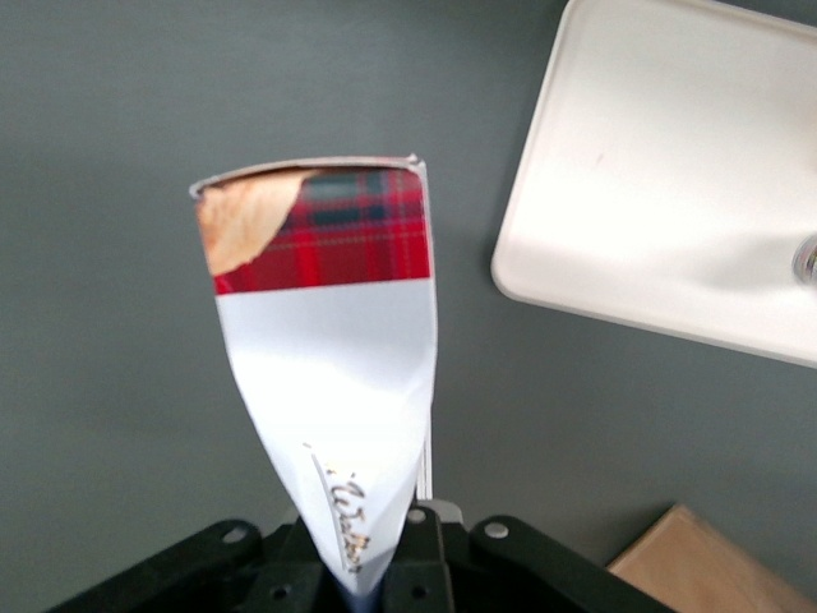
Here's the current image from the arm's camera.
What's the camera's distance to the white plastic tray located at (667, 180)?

The depth is 43.1 cm.

